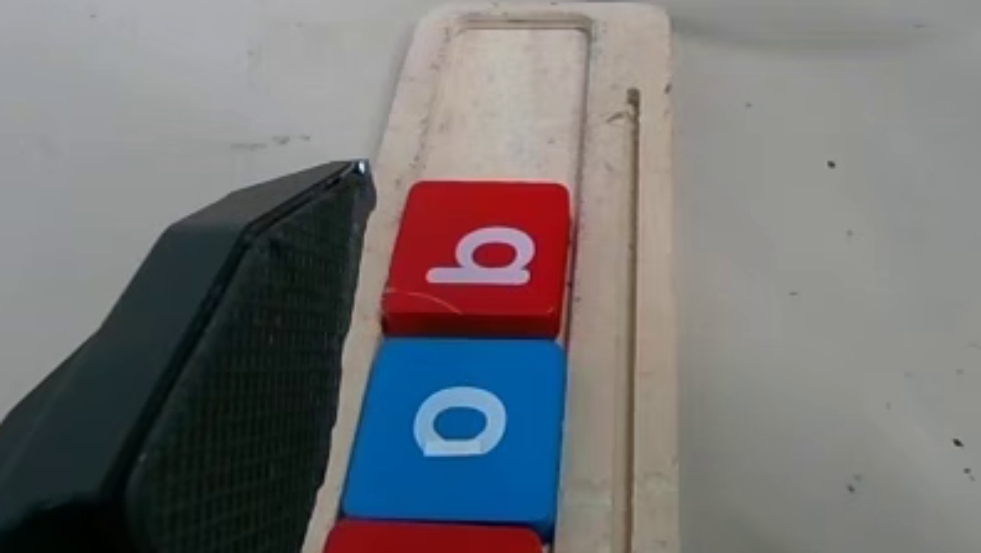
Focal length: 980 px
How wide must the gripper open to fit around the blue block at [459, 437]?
~3.1 cm
